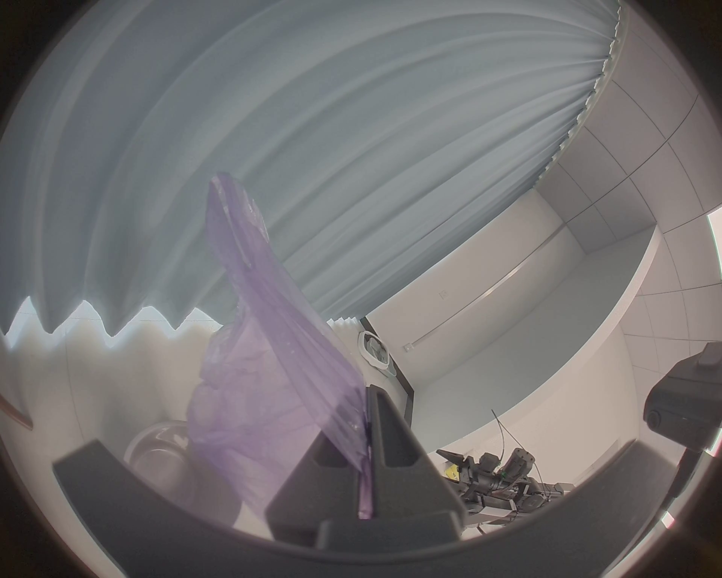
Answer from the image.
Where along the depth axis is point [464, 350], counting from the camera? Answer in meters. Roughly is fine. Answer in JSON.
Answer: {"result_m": 1.90}
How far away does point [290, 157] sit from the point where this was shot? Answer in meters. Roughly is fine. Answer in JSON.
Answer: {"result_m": 0.35}
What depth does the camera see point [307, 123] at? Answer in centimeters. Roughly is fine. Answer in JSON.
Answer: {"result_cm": 32}
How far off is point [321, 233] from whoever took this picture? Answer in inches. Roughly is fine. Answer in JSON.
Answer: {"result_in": 23}
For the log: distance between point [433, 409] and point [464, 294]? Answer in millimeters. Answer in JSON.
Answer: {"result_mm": 1203}
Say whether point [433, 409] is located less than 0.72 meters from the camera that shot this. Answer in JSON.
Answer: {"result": false}
